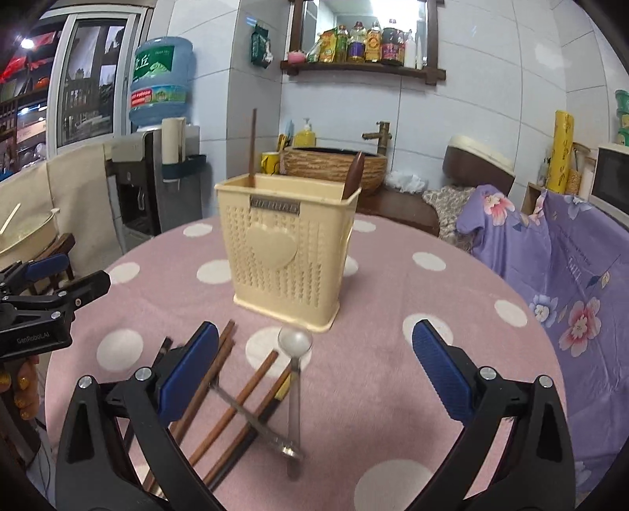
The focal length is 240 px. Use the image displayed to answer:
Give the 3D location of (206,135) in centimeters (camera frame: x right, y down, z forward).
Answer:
(-45.0, -48.8, 83.5)

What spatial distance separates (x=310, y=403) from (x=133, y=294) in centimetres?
29.8

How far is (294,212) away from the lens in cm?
20.8

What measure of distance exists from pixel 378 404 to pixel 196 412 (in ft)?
0.544

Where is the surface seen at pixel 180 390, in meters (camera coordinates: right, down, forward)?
(-0.047, 0.047, 0.064)

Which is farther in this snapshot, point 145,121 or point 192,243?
point 145,121

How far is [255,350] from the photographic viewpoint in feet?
0.774

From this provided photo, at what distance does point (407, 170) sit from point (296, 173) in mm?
541

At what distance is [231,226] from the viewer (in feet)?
0.800

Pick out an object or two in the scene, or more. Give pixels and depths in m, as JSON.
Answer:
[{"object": "bench", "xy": [407, 211], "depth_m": 0.718}]

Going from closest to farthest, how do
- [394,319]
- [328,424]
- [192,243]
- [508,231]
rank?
[328,424] → [394,319] → [192,243] → [508,231]

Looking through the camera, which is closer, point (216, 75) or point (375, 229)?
point (375, 229)

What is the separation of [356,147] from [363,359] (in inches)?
39.83

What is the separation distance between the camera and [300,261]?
0.232 meters

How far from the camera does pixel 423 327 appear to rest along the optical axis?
0.321ft

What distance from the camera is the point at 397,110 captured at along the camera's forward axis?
889mm

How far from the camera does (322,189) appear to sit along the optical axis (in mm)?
260

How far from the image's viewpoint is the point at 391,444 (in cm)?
14.8
